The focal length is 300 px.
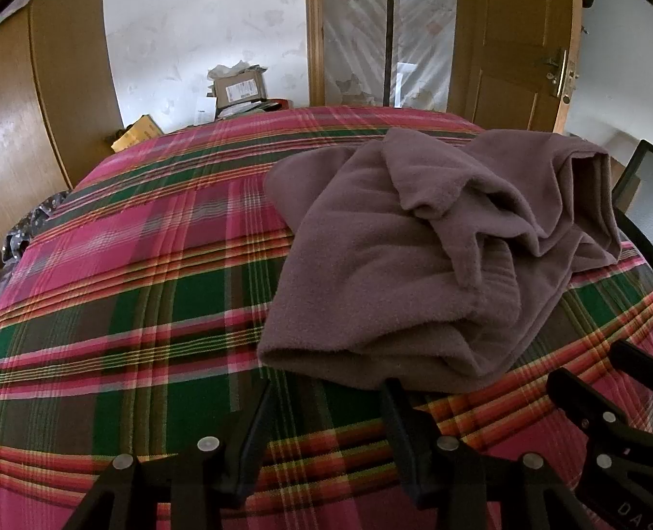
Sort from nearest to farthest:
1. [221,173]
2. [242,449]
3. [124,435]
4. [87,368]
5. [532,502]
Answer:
[532,502], [242,449], [124,435], [87,368], [221,173]

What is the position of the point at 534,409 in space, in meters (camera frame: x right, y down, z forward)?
(0.093, 0.060, 0.095)

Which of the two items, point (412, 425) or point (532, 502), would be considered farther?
point (412, 425)

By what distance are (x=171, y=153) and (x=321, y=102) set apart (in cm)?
100.3

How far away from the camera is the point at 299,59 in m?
1.07

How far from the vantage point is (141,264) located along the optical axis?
184 mm

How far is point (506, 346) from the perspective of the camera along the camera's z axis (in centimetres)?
10.6

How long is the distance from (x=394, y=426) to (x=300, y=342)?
4.5cm

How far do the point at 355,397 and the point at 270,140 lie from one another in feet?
1.11

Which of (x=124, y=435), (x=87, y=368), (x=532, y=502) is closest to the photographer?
(x=532, y=502)

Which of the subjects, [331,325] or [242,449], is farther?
[331,325]

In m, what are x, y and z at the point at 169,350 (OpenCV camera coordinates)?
(-0.079, 0.040, 0.129)

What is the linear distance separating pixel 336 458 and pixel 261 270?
110 mm

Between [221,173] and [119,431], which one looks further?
[221,173]

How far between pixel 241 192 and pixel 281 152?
0.10m

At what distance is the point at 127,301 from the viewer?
157mm

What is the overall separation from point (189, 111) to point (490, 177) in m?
1.61

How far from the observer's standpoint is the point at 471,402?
103mm

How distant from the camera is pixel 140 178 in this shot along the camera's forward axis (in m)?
0.33

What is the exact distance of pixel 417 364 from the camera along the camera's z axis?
10.5cm

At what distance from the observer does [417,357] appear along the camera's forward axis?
0.10m

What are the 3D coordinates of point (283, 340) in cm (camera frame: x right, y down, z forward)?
(-1.6, 2.8, 10.5)

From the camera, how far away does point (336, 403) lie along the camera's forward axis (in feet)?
0.35
